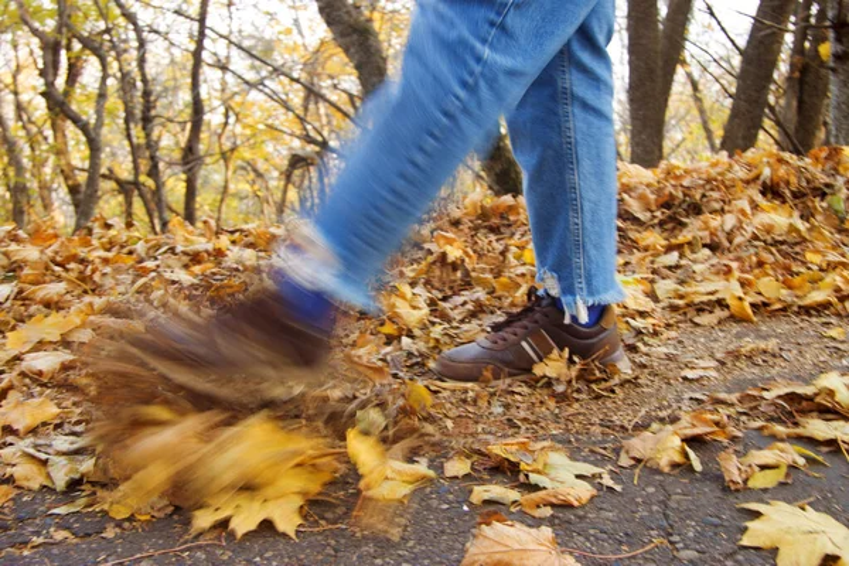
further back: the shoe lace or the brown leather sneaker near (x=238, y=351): shoe lace
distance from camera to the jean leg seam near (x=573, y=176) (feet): 5.7
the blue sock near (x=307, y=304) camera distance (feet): 4.5
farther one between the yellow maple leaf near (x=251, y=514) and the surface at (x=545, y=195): surface at (x=545, y=195)
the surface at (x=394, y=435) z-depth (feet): 5.2
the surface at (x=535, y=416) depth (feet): 5.6
